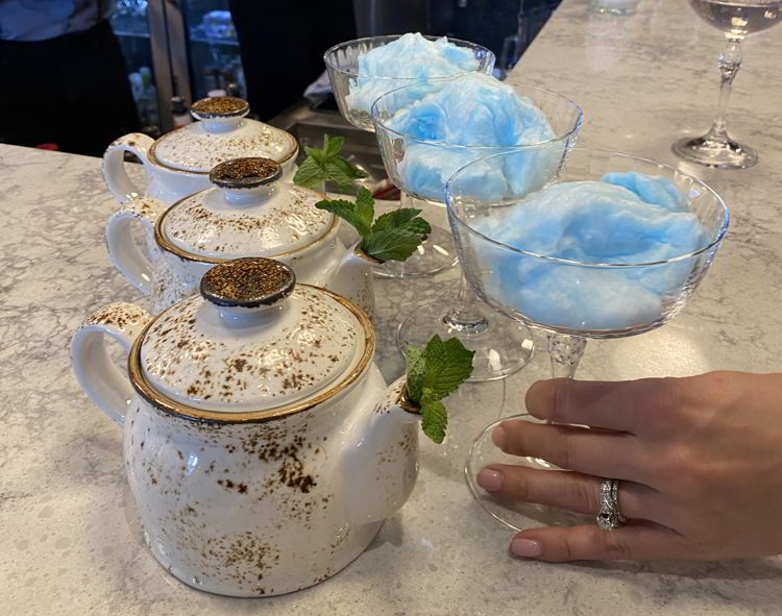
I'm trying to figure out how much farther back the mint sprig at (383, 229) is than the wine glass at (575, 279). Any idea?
3.3 inches.

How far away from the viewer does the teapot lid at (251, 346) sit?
14.4 inches.

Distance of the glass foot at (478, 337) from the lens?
22.3 inches.

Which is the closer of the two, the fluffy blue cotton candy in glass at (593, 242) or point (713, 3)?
The fluffy blue cotton candy in glass at (593, 242).

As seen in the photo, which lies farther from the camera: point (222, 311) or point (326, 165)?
Point (326, 165).

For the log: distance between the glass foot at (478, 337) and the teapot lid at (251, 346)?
8.7 inches.

